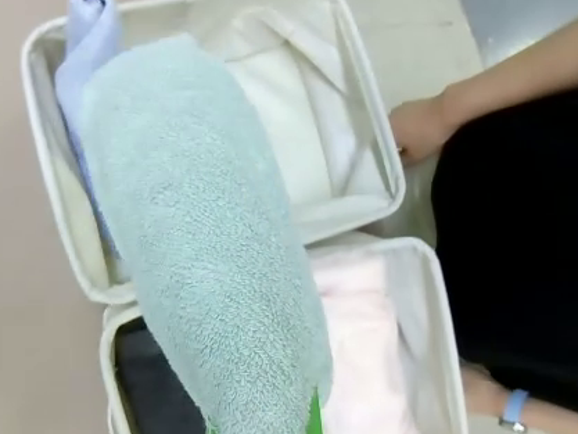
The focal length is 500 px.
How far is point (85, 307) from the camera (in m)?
0.456
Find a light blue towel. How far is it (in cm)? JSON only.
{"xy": [187, 179], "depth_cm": 14.8}
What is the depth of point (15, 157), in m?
0.437
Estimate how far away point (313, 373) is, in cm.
13.0
